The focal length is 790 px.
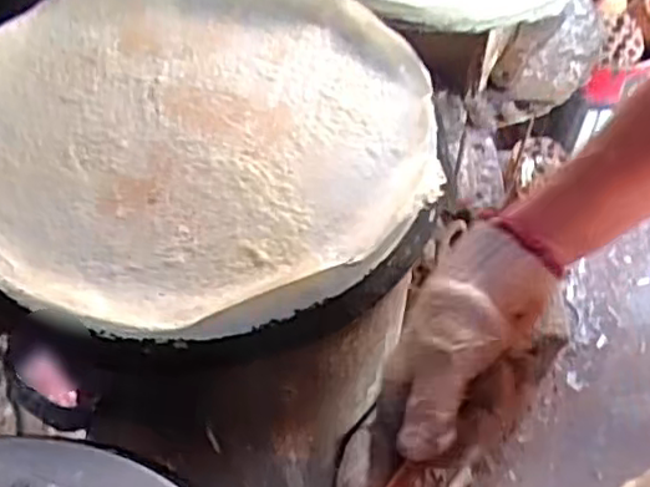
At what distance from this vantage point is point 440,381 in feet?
1.352

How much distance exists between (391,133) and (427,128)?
0.092 feet

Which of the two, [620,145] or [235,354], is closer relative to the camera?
[620,145]

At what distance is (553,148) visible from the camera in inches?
50.69

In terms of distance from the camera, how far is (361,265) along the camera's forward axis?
21.01 inches

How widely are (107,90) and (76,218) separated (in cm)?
12.3

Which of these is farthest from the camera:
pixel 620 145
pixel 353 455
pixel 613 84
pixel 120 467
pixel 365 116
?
pixel 613 84

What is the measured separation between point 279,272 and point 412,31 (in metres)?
0.392

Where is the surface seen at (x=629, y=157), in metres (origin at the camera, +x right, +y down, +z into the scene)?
(0.161, -0.046, 0.415)

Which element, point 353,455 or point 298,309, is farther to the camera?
point 353,455

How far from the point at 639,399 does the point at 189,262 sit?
3.438 feet

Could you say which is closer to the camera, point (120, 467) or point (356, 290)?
point (120, 467)

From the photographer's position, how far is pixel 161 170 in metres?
0.579

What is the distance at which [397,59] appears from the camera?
64.1 centimetres

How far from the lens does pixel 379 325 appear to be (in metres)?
0.676

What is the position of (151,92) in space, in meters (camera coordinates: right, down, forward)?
(-0.137, -0.119, 0.622)

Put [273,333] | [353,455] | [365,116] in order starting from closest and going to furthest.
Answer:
1. [273,333]
2. [365,116]
3. [353,455]

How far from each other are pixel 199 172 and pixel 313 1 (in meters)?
0.222

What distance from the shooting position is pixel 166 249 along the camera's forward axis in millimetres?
546

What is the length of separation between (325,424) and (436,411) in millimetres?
361

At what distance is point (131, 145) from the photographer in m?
0.599

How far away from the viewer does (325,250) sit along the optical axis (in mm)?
546

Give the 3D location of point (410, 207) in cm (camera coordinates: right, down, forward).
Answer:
(5.9, -2.5, 54.6)
